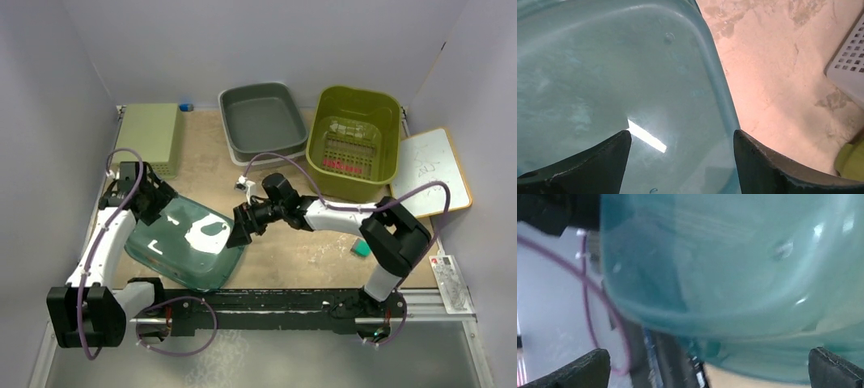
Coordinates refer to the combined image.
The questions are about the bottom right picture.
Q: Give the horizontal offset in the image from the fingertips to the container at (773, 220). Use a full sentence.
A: To line the gripper up with the container at (773, 220), it needs to move 4.6 cm right.
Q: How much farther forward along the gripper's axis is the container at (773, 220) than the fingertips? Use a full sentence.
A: The fingertips would come level with the container at (773, 220) after a forward move of 12.1 cm.
